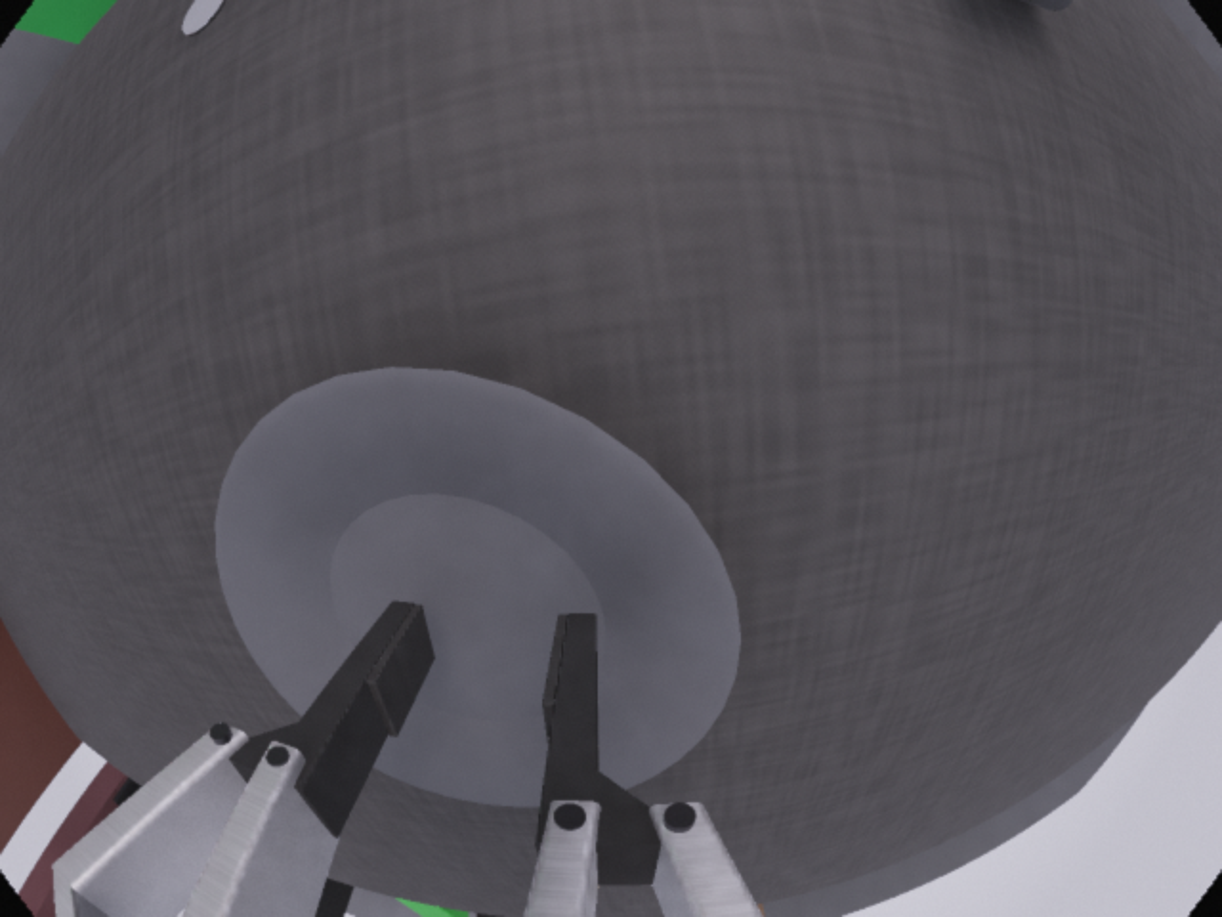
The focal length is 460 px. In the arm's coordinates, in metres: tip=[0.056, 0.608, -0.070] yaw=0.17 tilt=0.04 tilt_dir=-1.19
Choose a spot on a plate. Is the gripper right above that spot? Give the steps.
Plate: pixel (484, 568)
Spot straight below the gripper: (500, 613)
Error right in the image ≈ -0.003 m
Error up in the image ≈ 0.015 m
Image right, in the arm's axes = (cos(yaw), sin(yaw)) = (cos(0.17), sin(0.17)) = (0.986, 0.169)
Image up, in the arm's axes = (-sin(yaw), cos(yaw)) = (-0.169, 0.986)
Move = error right * image right + error up * image up = -0.003 * (0.986, 0.169) + 0.015 * (-0.169, 0.986) = (-0.005, 0.014) m
Target = tip + move = (0.056, 0.608) + (-0.005, 0.014) = (0.051, 0.622) m
Length of the move = sqrt((-0.005)^2 + 0.014^2) = 0.015 m
Lined up (within 0.02 m)? 0.015 < 0.02, so yes
